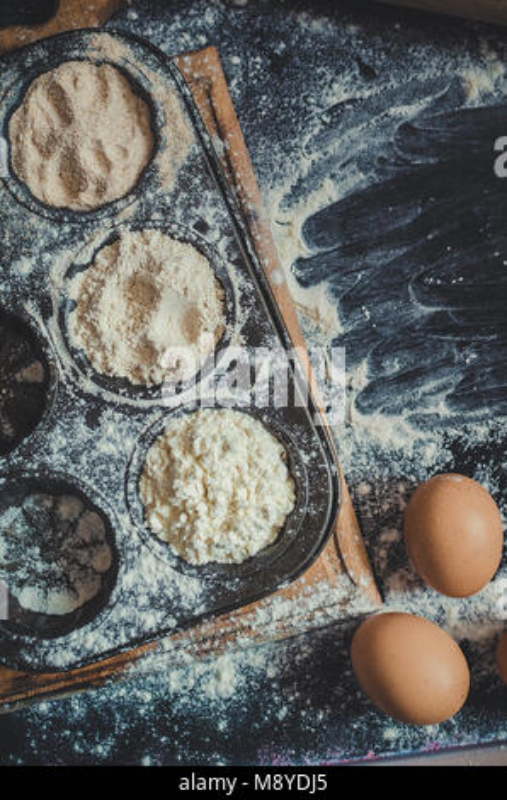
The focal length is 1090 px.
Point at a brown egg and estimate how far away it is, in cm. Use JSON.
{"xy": [410, 668], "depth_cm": 42.5}
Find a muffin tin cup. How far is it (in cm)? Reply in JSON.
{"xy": [125, 383], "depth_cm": 44.0}
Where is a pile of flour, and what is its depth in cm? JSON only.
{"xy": [216, 487], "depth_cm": 42.1}
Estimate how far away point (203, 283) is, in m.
0.434
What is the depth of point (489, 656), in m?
0.471
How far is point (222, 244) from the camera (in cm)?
44.3
